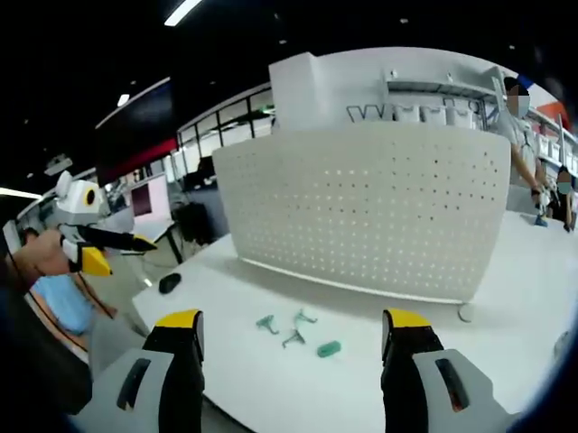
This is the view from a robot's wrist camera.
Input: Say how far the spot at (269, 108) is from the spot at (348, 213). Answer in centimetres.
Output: Close to 377.8cm.
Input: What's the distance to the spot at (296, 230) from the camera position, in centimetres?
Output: Close to 45.5cm.
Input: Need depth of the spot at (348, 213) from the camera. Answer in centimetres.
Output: It's 36.9cm away.
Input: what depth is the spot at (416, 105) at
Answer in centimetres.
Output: Its depth is about 140.7cm.
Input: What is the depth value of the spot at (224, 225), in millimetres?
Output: Depth: 2534mm.
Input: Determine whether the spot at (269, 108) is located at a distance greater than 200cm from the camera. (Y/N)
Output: Y.
